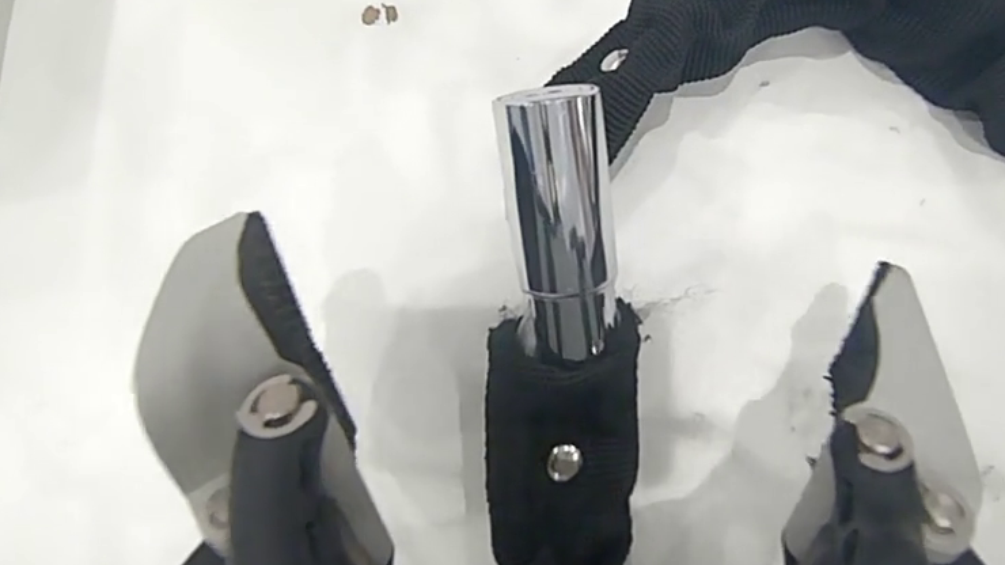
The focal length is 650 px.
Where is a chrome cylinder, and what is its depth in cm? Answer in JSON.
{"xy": [552, 129], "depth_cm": 10.6}
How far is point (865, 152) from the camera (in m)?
0.147
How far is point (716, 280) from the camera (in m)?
0.144
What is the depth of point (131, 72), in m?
0.166
